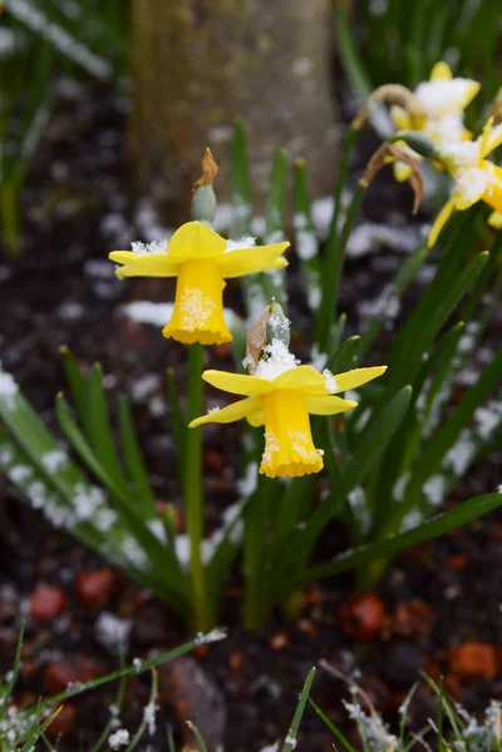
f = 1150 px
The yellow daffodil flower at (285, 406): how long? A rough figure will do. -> Roughly 6 cm.
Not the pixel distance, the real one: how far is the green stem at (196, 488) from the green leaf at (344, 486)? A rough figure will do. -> Roughly 6 cm.
